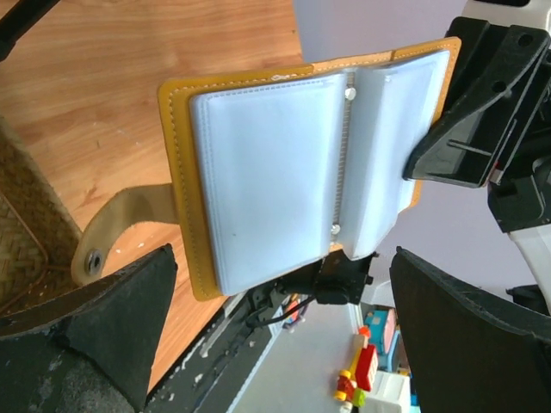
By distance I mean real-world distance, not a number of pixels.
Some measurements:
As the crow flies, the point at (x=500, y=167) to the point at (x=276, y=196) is 0.18 m.
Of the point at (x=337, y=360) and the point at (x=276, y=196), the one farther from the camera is the point at (x=337, y=360).
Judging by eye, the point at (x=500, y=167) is 0.25 m from the camera.
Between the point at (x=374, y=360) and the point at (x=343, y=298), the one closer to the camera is the point at (x=343, y=298).
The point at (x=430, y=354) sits 0.10 m from the camera.
